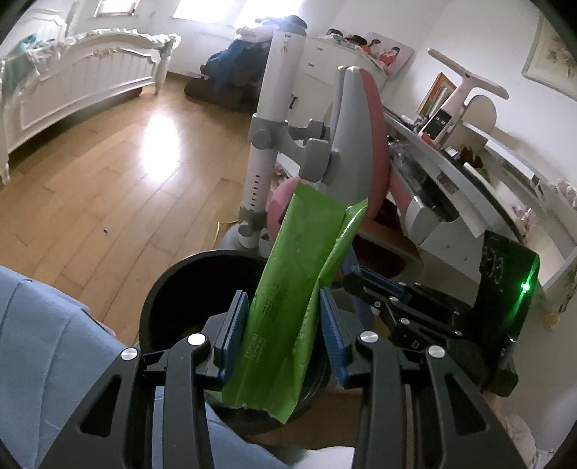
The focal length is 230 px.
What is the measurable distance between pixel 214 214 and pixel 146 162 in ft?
1.781

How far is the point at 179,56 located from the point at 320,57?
6.891ft

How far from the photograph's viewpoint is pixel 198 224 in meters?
0.967

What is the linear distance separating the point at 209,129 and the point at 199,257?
1669 mm

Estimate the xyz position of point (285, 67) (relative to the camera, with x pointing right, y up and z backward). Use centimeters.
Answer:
(-0.4, 38.3, -42.6)

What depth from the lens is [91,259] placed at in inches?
23.71

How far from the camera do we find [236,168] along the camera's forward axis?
55.84 inches

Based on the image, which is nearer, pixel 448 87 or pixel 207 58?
pixel 448 87

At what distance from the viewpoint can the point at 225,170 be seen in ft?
4.406

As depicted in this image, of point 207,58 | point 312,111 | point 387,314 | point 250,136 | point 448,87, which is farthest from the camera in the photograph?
point 207,58

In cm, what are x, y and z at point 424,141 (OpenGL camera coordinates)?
(22.3, 15.2, -30.6)

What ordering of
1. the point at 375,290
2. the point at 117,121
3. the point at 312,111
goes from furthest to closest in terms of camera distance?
the point at 312,111 → the point at 117,121 → the point at 375,290

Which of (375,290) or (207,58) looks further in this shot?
(207,58)

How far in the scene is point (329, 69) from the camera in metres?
1.627

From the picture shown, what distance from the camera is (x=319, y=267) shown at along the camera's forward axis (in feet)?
0.403

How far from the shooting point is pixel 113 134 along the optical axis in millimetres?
1100

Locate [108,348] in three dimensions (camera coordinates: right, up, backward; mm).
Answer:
(-127, -80, -110)

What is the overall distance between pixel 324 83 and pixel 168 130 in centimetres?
137.6

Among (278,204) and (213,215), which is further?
(213,215)

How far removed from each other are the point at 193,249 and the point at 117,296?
1.200 ft

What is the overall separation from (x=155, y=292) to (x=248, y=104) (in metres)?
2.479

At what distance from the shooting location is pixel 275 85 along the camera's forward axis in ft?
1.503

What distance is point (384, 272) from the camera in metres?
0.517
